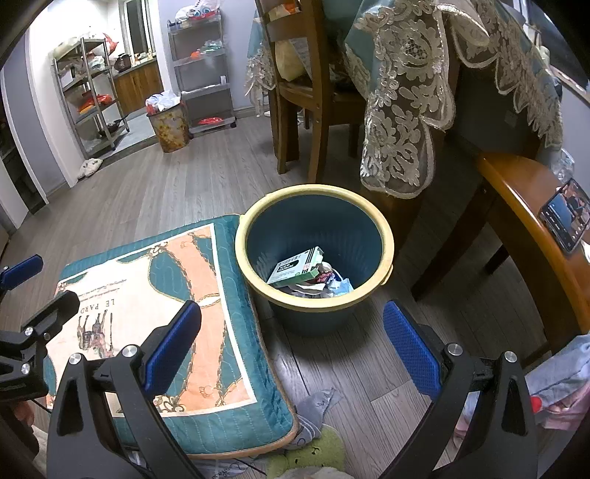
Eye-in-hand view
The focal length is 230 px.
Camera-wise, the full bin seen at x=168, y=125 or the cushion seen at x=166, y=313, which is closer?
the cushion
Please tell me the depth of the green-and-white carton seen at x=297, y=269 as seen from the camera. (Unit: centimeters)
44.8 centimeters
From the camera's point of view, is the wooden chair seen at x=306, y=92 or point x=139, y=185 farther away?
point x=139, y=185
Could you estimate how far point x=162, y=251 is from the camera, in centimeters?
39.3 centimeters
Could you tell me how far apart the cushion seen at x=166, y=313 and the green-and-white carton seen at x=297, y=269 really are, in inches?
10.2 inches
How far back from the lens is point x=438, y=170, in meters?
0.972 meters
